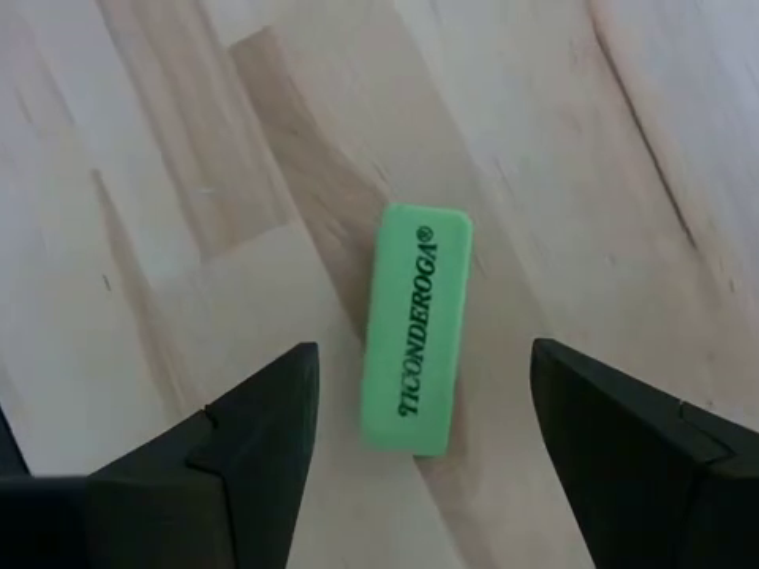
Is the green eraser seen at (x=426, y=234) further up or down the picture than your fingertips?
Up.

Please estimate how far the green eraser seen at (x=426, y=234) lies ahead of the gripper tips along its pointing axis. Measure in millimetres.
15 millimetres.

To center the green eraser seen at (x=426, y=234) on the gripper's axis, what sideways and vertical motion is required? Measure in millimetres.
2 millimetres left; 25 millimetres up.

